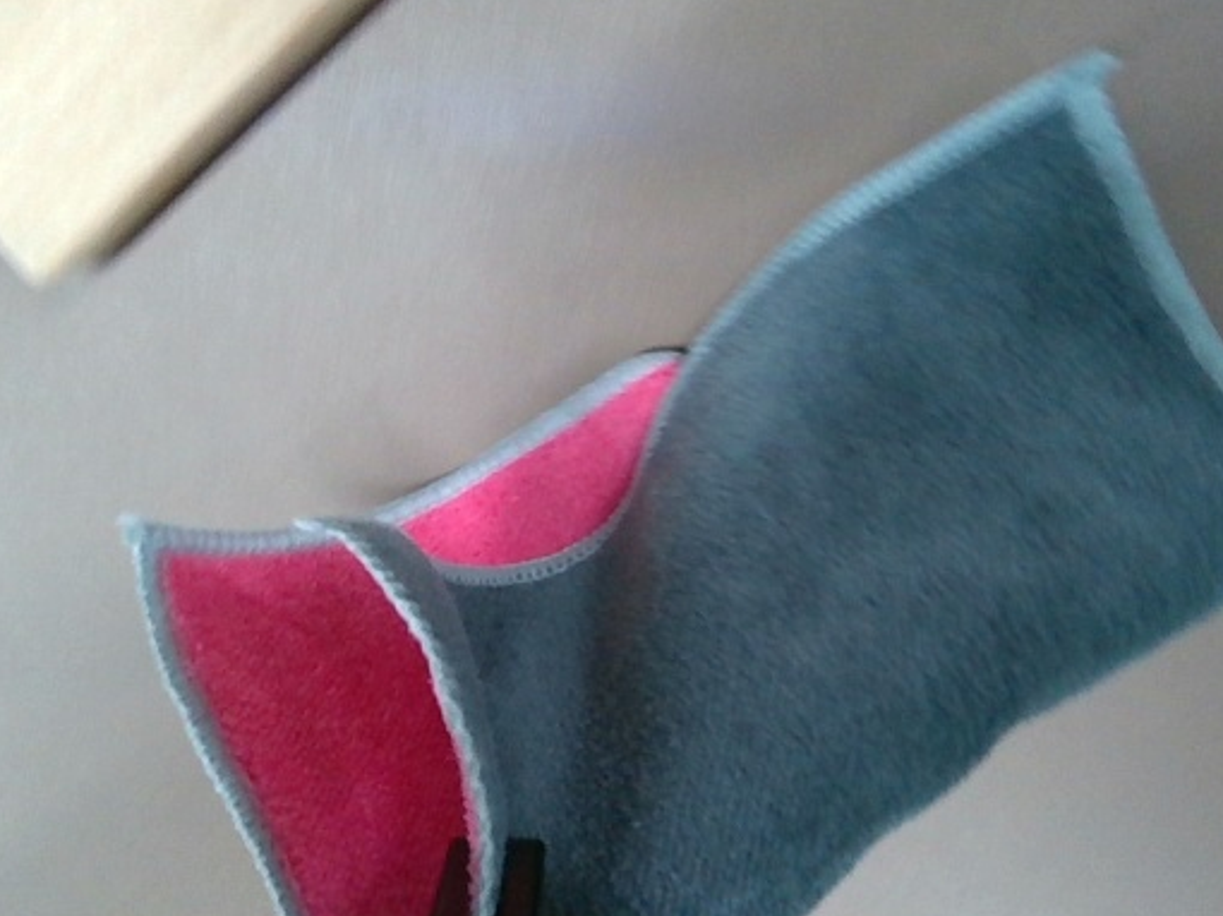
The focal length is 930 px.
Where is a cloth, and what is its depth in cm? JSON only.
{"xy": [751, 595], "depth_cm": 20.6}
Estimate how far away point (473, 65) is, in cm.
18.6
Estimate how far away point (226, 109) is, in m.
0.19
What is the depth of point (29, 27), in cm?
18.4
